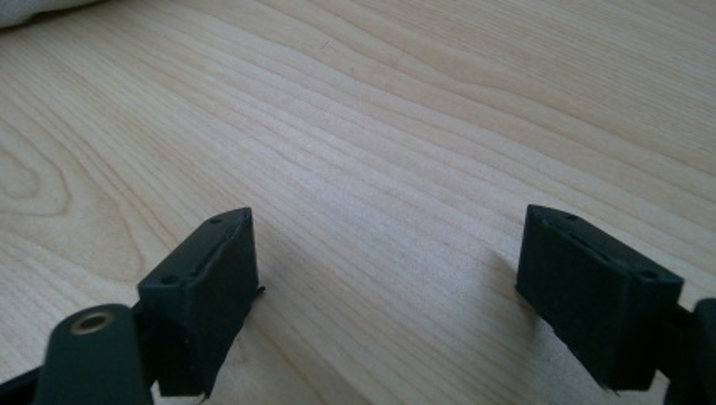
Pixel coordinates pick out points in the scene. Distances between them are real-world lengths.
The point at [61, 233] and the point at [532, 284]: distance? 13.4 cm
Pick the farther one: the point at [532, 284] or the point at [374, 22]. the point at [374, 22]
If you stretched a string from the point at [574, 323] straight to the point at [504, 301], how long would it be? 3.2 cm
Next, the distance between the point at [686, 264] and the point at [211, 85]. 17.0 cm
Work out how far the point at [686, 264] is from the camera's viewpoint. 10.8 cm
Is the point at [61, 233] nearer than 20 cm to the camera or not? yes
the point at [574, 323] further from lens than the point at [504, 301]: no
